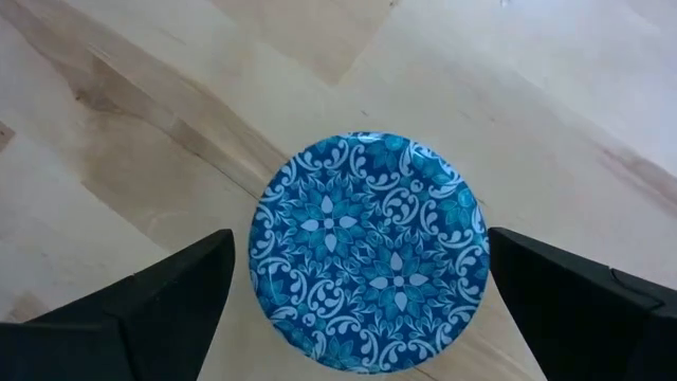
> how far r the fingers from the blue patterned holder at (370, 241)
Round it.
1 in
